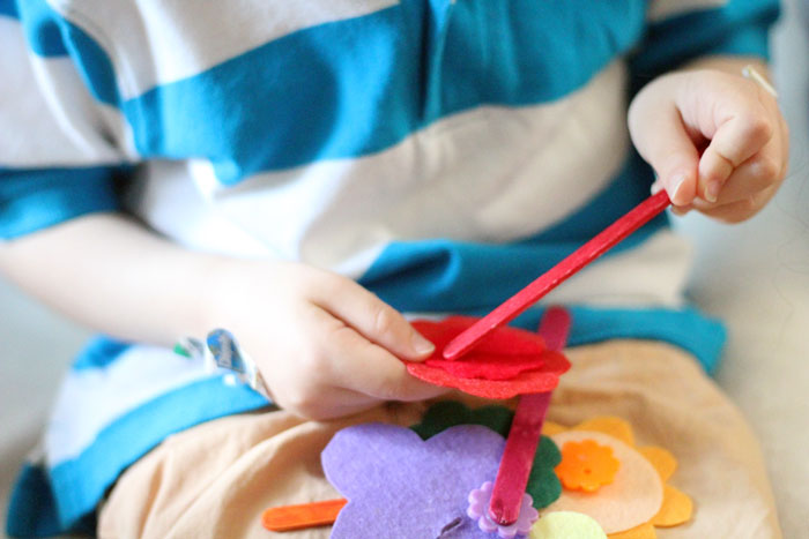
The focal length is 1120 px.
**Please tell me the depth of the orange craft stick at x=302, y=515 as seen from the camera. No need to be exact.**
42 centimetres

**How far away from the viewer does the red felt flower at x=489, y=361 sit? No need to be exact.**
43 centimetres

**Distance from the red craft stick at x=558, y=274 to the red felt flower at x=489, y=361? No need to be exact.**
5 centimetres

